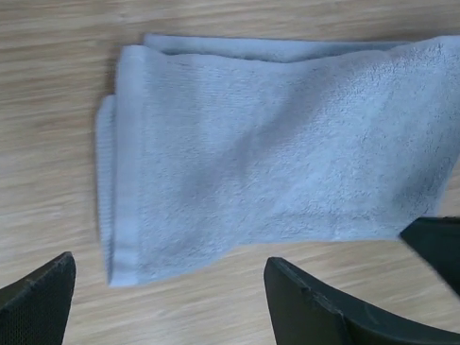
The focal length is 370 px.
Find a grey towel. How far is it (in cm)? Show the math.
Location: (233, 142)
Edge pixels: (289, 42), (289, 241)
Size in the image = 241 - 42 = 199 px
Actual size ≈ 13.0 cm
Depth = focal length * actual size / size in the image = 370 * 13.0 / 199 = 24.2 cm
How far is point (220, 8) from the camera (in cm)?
20.9
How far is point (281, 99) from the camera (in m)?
0.232
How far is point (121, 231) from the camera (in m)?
0.229
